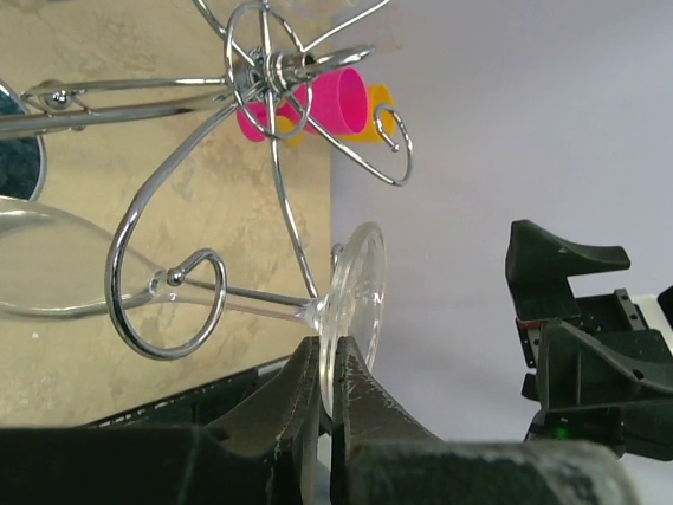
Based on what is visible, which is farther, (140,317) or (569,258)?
(140,317)

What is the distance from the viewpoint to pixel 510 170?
30.08 inches

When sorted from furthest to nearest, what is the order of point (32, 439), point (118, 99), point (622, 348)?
1. point (118, 99)
2. point (622, 348)
3. point (32, 439)

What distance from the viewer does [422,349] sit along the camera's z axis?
2.776ft

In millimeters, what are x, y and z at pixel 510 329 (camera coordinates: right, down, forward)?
(299, 132, 772)

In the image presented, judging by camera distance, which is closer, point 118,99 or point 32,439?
point 32,439

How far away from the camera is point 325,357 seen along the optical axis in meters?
0.12

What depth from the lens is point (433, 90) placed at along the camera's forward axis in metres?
0.83

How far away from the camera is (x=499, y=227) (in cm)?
77.5

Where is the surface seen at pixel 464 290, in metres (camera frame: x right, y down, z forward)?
(0.227, 0.068, 0.806)

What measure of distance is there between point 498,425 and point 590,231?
0.37m

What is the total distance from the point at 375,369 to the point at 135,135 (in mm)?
602

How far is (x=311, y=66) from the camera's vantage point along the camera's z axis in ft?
0.61

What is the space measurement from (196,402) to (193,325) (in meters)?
0.10

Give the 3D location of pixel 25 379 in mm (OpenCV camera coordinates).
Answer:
(-278, 113, 415)

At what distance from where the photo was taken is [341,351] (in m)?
0.12

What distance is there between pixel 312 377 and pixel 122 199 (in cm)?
46.2

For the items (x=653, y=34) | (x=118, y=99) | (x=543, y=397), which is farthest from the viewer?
(x=653, y=34)

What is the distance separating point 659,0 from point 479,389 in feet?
2.19

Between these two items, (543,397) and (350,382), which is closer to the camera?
(350,382)

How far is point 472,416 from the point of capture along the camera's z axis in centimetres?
81.2

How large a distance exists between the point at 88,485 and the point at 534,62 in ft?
2.81

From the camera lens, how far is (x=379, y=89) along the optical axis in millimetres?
682
